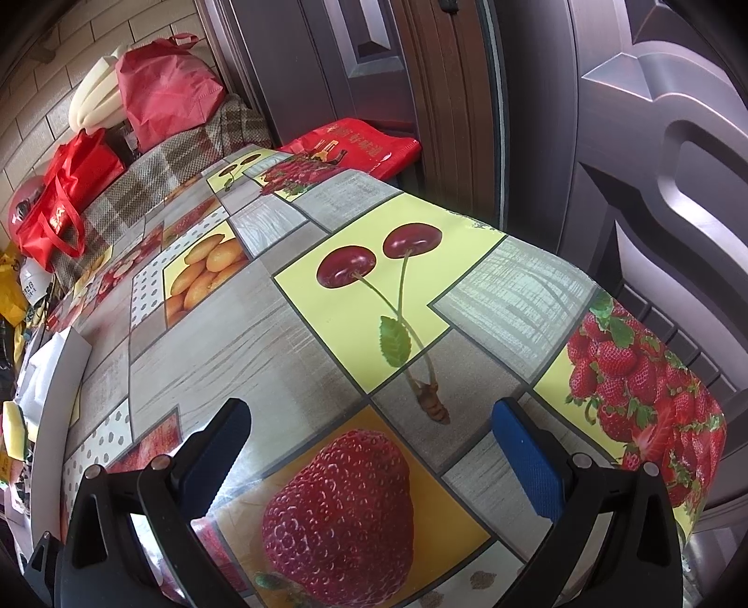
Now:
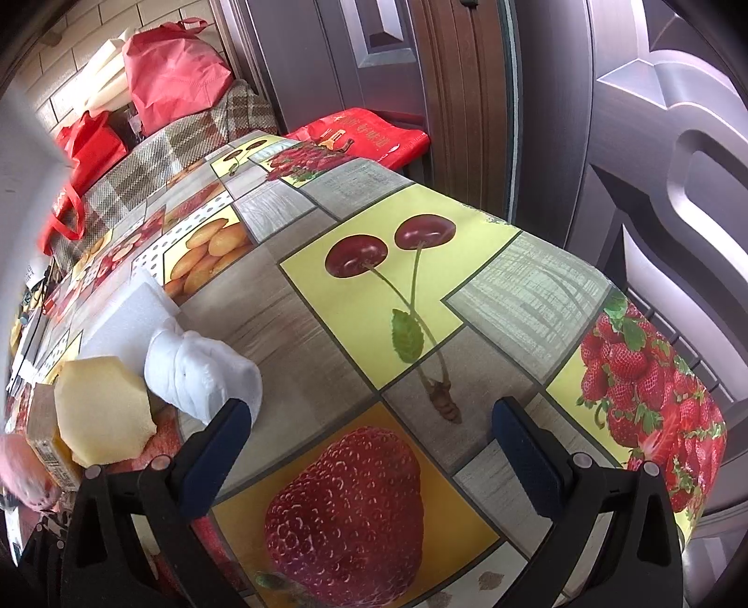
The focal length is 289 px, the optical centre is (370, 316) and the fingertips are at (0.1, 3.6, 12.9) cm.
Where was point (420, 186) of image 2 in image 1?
[407, 195]
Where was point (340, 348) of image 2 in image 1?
[331, 355]
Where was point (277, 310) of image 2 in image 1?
[272, 321]
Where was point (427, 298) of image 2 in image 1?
[414, 304]
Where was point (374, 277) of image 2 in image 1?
[363, 286]
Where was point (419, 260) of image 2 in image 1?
[406, 268]
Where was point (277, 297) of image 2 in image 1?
[271, 309]
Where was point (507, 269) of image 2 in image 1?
[493, 272]
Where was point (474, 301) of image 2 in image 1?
[460, 304]
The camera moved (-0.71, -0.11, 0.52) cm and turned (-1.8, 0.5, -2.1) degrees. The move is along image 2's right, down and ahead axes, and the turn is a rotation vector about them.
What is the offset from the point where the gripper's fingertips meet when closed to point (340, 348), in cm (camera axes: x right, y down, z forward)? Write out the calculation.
Match in image 1: (331, 355)
Lens distortion: small
Corrected for the turn = (331, 355) rotated by (1.8, -0.5, 2.1) degrees = (327, 344)
Disparity in x = 327 - 340 = -13 px
Pixels from centre = 327 - 370 = -43 px
Depth = (focal length · move right - pixels from centre · move ahead) / disparity = (289 · (-0.71) - (-43) · 0.52) / (-13) = (-205.19 - (-22.36)) / (-13) = -182.83 / (-13) = 14.1 cm
Right of the camera = (x - centre x) · depth / focal length = (340 - 370) · 14.1 / 289 = -1.5 cm
Down from the camera = (y - centre y) · depth / focal length = (348 - 316) · 14.1 / 289 = 1.6 cm
From the fingertips = (right, down, depth) - fingertips = (-1.5, 1.6, 14.1) - (0.1, 3.6, 12.9) = (-1.6, -2.0, 1.2) cm
Would closing now pinch that exact spot? no
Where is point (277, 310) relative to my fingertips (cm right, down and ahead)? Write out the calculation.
Match in image 1: (272, 321)
Lens distortion: small
Corrected for the turn = (272, 321) rotated by (1.8, -0.5, 2.1) degrees = (269, 308)
Disparity in x = 269 - 277 = -8 px, too small to triangulate
Estimated depth ≈ 16.8 cm
Right of the camera ≈ -5.6 cm
Down from the camera ≈ -0.4 cm
From the fingertips = (right, down, depth) - fingertips = (-5.6, -0.4, 16.8) - (0.1, 3.6, 12.9) = (-5.7, -4.0, 3.9) cm
Would closing now pinch that exact spot? no
